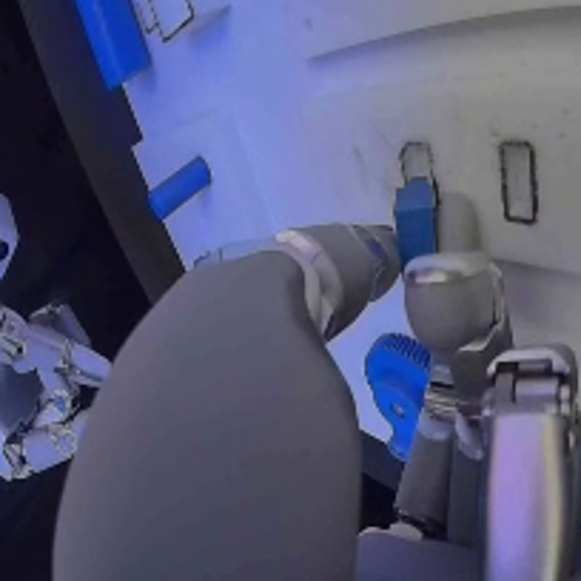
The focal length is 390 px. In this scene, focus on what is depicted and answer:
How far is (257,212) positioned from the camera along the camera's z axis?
23.4 centimetres

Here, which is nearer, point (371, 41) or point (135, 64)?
point (371, 41)

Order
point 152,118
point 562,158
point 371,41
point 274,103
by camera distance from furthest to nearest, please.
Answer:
1. point 152,118
2. point 274,103
3. point 371,41
4. point 562,158

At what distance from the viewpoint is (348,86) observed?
14.2 cm

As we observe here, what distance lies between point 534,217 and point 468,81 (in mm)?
40

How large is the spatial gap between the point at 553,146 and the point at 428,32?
0.05m

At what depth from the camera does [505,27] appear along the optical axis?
0.293ft

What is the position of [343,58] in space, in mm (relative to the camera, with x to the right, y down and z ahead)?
(18, -71, 138)

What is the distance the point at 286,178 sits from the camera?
0.20 m

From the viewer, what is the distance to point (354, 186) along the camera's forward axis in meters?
0.16

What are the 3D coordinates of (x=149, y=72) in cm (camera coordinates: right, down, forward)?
(-10.4, -12.2, 25.8)

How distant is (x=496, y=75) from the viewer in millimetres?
97

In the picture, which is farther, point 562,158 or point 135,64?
point 135,64

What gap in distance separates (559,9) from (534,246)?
0.06m

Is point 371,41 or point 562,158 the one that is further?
point 371,41

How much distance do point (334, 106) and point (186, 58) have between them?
11.7 cm

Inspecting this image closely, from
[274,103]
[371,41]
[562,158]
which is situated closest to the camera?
[562,158]

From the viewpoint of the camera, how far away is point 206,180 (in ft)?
0.76

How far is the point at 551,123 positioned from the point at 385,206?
0.239ft

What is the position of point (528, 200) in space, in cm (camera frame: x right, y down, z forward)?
(7.2, -2.3, 10.3)

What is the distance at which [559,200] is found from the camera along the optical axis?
0.10 m

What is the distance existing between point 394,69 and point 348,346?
148 millimetres

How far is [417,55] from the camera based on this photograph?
115mm
